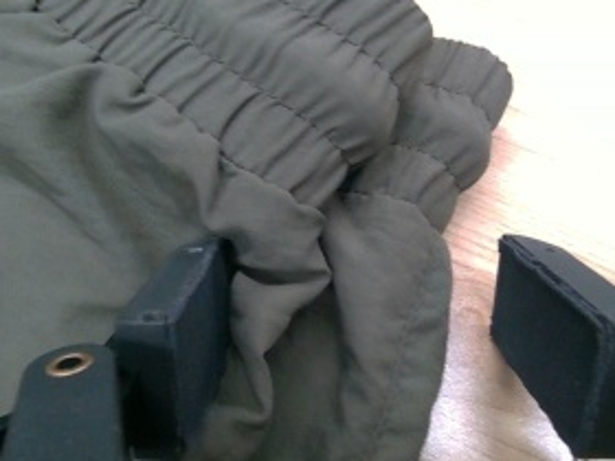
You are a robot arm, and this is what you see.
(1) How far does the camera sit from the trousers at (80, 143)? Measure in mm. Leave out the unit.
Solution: 107
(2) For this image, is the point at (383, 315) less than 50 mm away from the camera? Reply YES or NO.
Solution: NO
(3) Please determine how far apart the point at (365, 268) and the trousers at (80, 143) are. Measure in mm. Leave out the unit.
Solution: 69
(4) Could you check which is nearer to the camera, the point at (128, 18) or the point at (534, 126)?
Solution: point at (128, 18)
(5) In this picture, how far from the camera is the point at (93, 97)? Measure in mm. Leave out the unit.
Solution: 101
